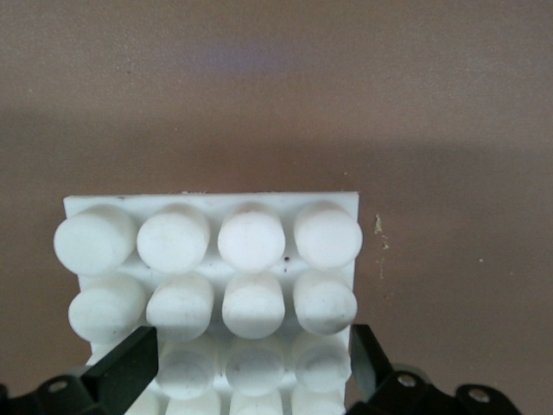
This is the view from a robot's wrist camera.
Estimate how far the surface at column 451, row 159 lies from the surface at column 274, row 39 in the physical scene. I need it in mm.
That's roughly 95 mm.
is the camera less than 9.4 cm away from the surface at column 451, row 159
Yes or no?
no
